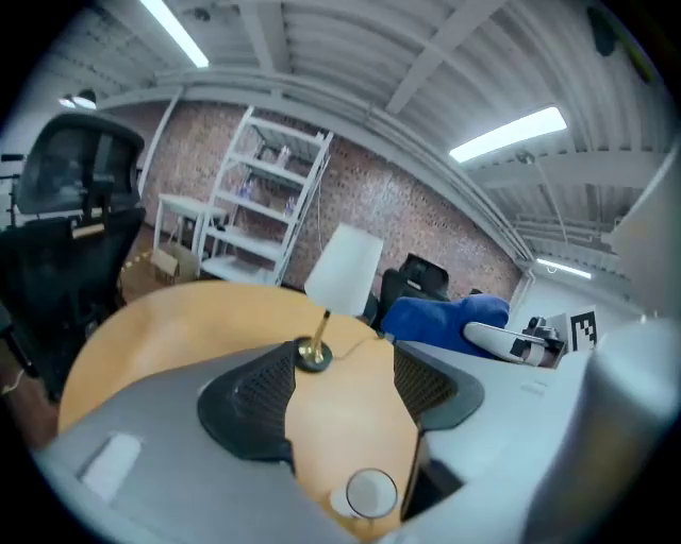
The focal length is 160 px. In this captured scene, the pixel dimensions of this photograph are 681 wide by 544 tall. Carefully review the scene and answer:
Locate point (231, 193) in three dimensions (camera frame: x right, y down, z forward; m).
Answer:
(-1.203, -0.800, 1.445)

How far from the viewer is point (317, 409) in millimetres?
294

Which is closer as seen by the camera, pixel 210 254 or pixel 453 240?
pixel 210 254

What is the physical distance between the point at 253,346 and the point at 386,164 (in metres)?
2.517

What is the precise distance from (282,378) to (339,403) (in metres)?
0.379

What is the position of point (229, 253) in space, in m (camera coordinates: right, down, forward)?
(-1.665, -0.209, 2.072)

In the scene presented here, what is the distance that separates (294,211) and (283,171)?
412 millimetres

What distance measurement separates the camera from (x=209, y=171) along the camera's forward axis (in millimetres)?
1699

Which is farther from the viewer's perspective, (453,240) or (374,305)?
(453,240)

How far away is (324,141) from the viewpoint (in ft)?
4.413

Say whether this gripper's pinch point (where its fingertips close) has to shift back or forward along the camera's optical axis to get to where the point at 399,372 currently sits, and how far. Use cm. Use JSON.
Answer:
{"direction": "back", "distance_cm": 2.4}

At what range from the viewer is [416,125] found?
64.76 inches

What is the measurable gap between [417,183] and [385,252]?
3.870 ft

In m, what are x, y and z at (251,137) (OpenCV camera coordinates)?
(-1.220, -1.750, 1.629)

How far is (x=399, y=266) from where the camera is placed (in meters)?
2.461

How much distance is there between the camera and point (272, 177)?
1762mm

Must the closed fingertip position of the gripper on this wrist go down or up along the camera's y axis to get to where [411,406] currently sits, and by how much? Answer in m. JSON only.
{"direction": "down", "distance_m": 0.024}

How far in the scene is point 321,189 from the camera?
79.50 inches

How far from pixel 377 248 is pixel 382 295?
86.1 cm

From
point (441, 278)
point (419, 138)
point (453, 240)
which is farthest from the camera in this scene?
point (453, 240)

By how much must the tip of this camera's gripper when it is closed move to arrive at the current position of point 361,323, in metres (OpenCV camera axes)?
(0.085, 0.227, 0.664)

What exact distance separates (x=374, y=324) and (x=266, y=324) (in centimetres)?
85.2

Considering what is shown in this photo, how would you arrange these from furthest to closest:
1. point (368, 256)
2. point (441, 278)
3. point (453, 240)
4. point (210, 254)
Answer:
point (453, 240)
point (210, 254)
point (441, 278)
point (368, 256)

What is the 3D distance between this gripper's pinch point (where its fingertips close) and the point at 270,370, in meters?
0.062

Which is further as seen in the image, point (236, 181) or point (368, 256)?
point (236, 181)

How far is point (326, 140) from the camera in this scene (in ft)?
4.404

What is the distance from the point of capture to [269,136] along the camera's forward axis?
4.755 feet
